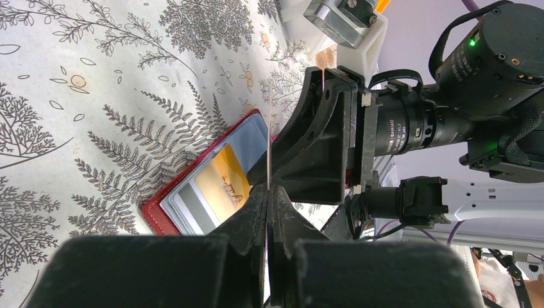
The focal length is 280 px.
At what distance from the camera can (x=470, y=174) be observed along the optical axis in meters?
0.719

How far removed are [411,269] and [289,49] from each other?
367mm

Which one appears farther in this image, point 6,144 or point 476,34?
point 476,34

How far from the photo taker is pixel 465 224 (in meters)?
0.774

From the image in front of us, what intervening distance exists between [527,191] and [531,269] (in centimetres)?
80.6

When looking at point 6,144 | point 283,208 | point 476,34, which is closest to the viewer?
point 283,208

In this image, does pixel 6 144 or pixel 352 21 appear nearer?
pixel 6 144

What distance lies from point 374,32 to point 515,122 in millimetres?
130

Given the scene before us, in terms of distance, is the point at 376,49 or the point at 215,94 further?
the point at 215,94

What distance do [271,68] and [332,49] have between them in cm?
20.7

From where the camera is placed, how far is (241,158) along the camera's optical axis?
0.869 feet

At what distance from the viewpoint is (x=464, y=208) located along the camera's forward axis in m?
0.428

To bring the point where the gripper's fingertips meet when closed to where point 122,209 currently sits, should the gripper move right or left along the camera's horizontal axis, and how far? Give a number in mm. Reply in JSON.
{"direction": "left", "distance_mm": 96}

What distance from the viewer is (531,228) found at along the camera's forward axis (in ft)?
2.286

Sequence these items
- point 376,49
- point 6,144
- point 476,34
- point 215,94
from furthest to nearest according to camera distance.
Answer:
point 215,94 → point 376,49 → point 476,34 → point 6,144

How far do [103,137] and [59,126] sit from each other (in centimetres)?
2.3

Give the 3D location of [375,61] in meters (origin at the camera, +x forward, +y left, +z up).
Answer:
(0.201, -0.075, 0.070)

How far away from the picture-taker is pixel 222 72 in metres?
0.260

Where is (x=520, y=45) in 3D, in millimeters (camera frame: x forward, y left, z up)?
(160, -145, 66)

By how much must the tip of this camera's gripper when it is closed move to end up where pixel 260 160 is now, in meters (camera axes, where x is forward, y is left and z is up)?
(0.118, 0.010, 0.016)

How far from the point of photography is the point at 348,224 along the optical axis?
483 millimetres

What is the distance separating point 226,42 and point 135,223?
18.2 centimetres

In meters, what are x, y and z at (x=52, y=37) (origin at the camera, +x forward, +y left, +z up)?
(0.152, 0.123, 0.067)

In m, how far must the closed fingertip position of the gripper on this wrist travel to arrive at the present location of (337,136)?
0.086

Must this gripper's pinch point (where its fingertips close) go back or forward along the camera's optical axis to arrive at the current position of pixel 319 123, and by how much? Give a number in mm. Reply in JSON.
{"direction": "forward", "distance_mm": 56}

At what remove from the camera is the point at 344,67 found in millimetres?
220

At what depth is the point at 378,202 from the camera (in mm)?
528
